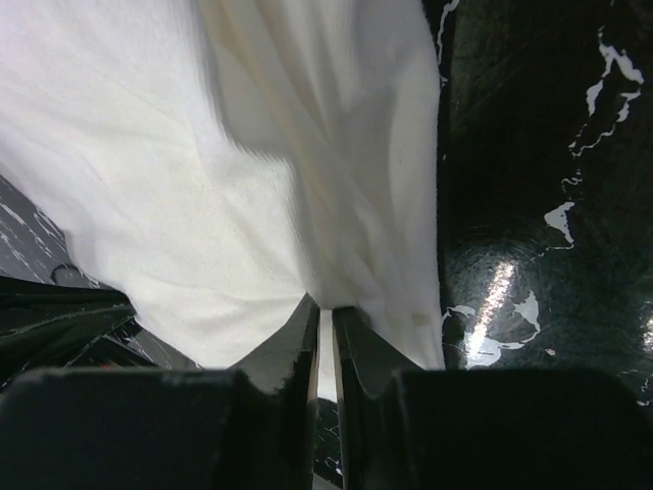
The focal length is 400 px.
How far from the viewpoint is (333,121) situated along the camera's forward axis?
0.340ft

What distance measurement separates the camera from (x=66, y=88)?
0.472 ft

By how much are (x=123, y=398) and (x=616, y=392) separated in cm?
4.1

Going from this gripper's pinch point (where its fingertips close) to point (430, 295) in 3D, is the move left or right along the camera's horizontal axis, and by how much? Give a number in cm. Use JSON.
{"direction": "right", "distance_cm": 3.5}

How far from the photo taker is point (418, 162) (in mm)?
103

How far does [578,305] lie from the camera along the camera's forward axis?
10.8 centimetres

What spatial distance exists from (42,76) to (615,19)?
0.573 ft

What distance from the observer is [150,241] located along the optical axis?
180 millimetres

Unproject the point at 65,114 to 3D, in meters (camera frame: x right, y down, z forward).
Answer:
(-0.104, -0.053, 0.155)

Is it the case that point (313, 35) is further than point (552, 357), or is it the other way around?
point (552, 357)

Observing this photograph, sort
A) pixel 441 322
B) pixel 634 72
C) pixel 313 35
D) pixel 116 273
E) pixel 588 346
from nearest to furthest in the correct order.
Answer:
pixel 634 72
pixel 313 35
pixel 588 346
pixel 441 322
pixel 116 273

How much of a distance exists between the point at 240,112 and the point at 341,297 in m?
0.063

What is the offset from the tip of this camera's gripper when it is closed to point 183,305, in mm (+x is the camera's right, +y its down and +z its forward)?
(-72, 9, 50)

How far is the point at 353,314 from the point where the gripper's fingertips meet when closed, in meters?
0.031

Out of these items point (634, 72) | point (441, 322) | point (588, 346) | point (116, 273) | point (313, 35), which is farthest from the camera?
point (116, 273)

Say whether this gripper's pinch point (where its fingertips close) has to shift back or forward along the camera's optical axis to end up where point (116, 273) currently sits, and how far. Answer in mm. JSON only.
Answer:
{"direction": "forward", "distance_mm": 65}

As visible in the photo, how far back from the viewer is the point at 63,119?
0.158 metres

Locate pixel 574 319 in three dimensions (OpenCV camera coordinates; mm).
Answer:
(69, 20, 111)

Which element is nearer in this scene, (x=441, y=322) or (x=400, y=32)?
(x=400, y=32)

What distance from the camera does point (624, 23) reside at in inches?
2.62

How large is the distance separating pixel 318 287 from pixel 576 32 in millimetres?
90

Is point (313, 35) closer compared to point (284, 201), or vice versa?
point (313, 35)

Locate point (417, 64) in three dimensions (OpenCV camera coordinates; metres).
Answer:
(0.019, -0.040, 0.087)

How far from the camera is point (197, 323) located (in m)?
0.202

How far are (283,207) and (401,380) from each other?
85 mm

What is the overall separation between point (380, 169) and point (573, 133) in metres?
0.046

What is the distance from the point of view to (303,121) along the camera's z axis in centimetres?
10.6
